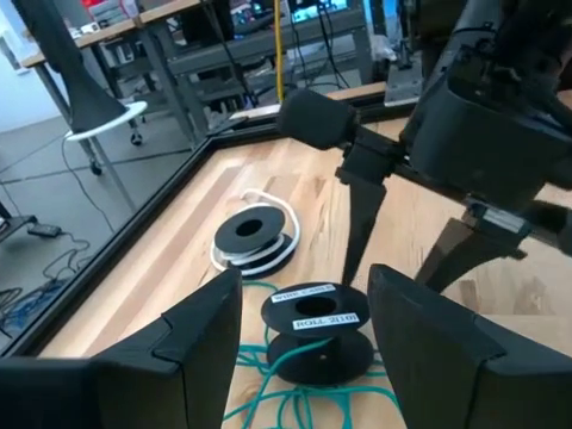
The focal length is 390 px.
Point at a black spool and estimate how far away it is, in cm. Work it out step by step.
Pixel: (314, 311)
Endpoints: (311, 282), (324, 386)
Size in pixels = sqrt((324 - 311)**2 + (386 - 282)**2) = 105 px
Real size ~ 6.4 cm
Depth = focal length * real size / size in pixels = 390 * 6.4 / 105 = 23.8 cm
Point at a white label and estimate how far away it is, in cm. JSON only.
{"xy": [340, 319], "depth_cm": 21.8}
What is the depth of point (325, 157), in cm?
50.5
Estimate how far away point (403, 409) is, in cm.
8.5
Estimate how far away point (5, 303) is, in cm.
194.7
